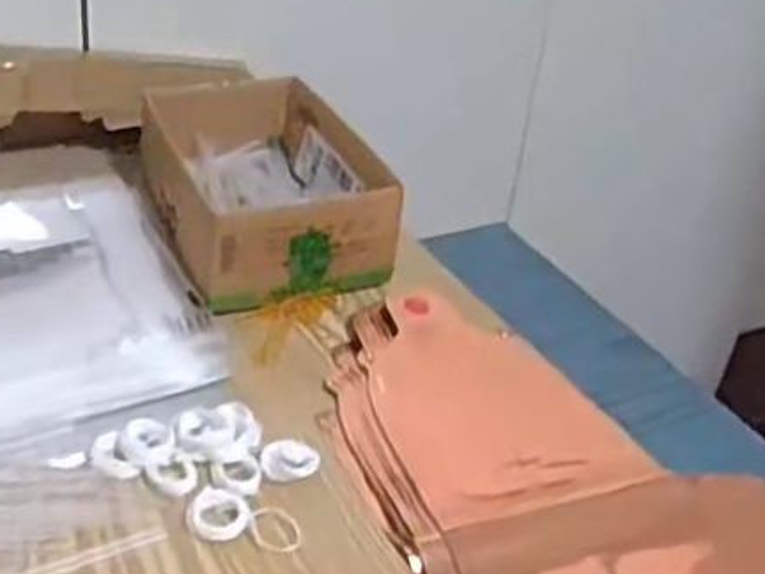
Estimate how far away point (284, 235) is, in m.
0.643
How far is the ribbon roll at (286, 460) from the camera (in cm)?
49.7
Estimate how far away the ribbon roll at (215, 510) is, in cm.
46.6
